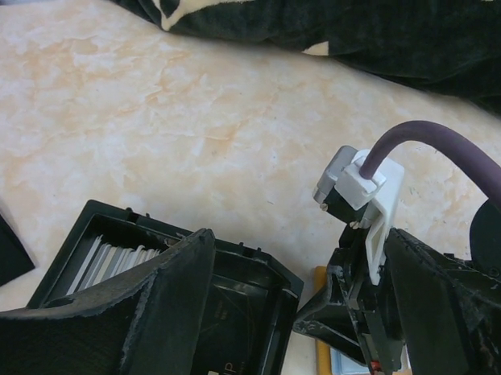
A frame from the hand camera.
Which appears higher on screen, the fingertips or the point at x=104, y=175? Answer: The point at x=104, y=175.
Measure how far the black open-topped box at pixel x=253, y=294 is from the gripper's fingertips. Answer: About 19.7 centimeters.
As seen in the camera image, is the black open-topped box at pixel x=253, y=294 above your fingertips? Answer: No.
